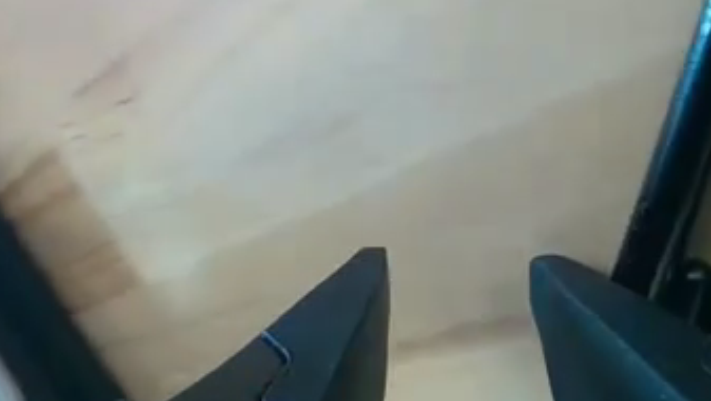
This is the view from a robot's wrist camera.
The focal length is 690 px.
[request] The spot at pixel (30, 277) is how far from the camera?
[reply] Roughly 18.2 cm from the viewpoint.
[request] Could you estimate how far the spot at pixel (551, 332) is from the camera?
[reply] I'd say 9.9 cm.
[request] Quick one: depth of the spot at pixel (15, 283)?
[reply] Maybe 18.2 cm.
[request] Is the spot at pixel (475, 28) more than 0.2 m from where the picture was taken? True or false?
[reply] false
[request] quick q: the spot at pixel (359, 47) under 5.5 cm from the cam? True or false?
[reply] false
